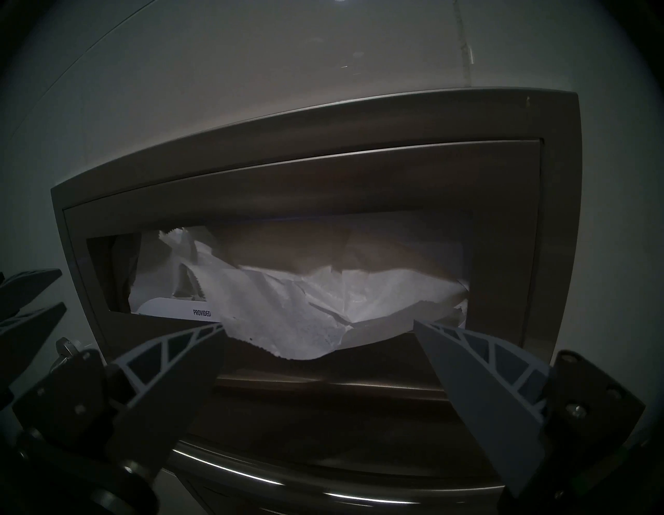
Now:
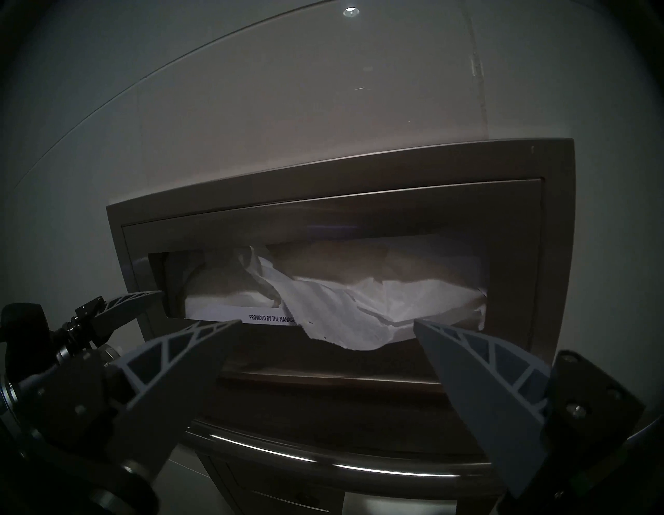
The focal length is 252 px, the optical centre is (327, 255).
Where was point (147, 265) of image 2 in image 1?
[86, 252]
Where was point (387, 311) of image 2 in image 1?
[345, 308]
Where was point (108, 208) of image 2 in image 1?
[52, 191]
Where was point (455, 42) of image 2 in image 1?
out of view
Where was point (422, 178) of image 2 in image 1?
[389, 136]
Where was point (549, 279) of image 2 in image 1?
[549, 268]
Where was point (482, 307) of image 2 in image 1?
[462, 304]
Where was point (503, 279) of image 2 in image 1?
[492, 268]
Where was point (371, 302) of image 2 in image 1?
[330, 295]
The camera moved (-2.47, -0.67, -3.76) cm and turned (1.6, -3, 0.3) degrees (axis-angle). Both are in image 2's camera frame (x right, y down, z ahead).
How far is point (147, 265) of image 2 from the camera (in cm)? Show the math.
In image 1: (86, 252)
Lens distortion: too large to triangulate
Estimated depth ≈ 25.7 cm
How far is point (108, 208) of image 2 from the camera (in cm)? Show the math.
In image 1: (52, 191)
Lens distortion: too large to triangulate
Estimated depth ≈ 25.6 cm
